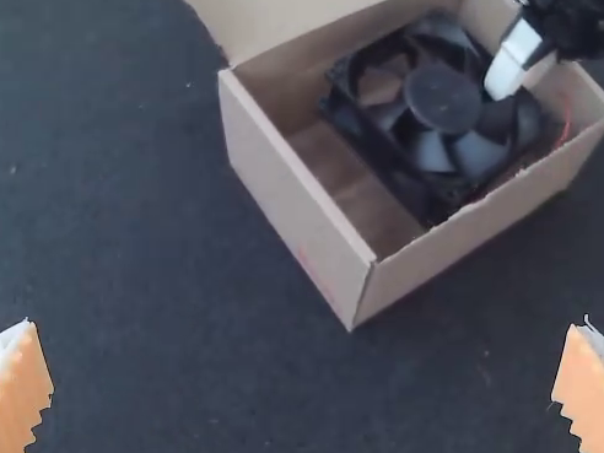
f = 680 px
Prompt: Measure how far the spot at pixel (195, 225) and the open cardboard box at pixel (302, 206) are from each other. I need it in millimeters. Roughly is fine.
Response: 92

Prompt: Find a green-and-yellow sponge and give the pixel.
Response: not visible

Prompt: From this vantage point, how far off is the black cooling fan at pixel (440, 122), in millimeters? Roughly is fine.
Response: 326

